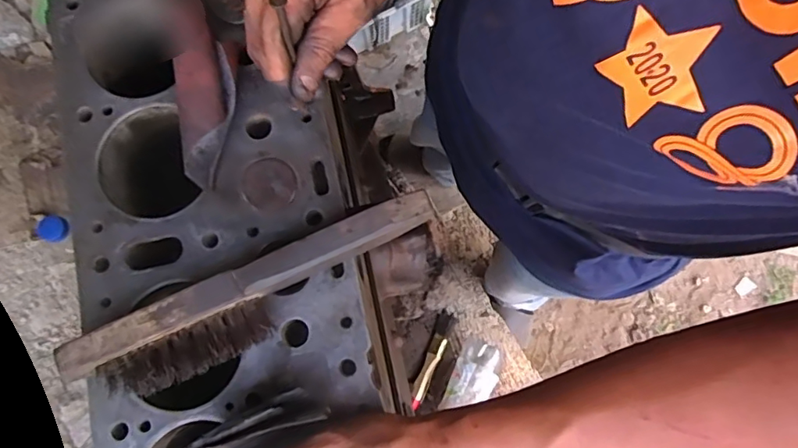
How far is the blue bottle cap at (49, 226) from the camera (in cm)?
64.8
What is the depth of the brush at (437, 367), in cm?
83.9
